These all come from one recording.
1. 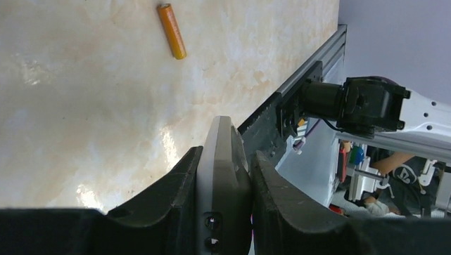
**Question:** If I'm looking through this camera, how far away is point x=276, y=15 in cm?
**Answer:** 39.0

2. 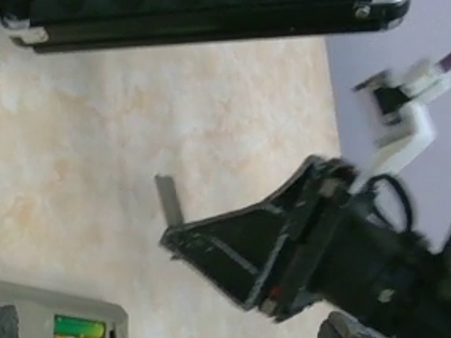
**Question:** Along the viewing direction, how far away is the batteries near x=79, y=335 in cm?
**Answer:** 38.1

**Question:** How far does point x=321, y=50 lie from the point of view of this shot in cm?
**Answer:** 90.4

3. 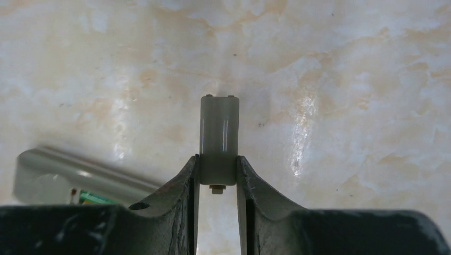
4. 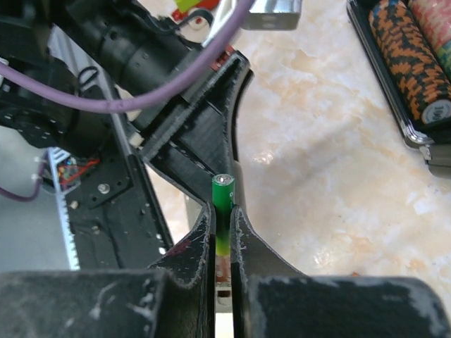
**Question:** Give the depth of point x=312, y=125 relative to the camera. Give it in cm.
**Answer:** 34.8

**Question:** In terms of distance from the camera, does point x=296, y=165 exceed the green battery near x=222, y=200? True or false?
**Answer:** true

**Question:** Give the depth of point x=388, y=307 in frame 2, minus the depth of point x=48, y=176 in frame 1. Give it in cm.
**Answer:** 19.6

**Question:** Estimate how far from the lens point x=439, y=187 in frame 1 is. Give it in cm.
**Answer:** 87.4

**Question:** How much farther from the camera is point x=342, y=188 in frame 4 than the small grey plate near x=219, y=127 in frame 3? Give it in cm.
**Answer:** 17.2

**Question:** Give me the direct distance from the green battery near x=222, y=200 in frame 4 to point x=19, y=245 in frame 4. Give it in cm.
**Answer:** 41.9

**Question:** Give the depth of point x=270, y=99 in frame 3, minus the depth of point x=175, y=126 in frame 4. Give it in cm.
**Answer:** -3.3

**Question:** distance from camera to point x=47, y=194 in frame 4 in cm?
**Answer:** 44.6

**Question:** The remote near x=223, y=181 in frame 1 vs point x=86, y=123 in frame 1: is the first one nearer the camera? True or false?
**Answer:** true

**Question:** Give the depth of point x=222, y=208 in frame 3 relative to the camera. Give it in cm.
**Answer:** 19.4

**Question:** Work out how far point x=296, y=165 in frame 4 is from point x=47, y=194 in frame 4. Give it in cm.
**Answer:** 35.7

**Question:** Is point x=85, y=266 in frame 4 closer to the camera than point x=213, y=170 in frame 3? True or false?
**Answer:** false

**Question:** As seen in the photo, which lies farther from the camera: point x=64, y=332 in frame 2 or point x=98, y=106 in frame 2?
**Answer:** point x=98, y=106 in frame 2

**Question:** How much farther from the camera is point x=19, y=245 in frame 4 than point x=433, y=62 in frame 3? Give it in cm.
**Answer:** 26.6

